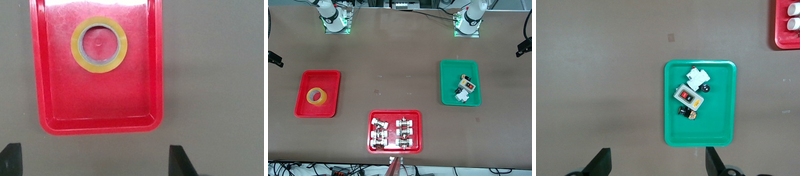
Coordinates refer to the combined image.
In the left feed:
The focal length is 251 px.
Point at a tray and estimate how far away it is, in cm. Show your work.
Location: (100, 101)
Opposite edges: (34, 56), (162, 51)
Size in pixels = sqrt((162 - 34)^2 + (56 - 51)^2) = 128 px
True size ≈ 26.4 cm
Depth = focal length * true size / size in pixels = 251 * 26.4 / 128 = 51.8 cm
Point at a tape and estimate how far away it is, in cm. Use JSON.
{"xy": [76, 46], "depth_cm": 49.0}
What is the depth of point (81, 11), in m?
0.53
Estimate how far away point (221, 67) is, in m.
0.55
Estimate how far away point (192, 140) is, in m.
0.57
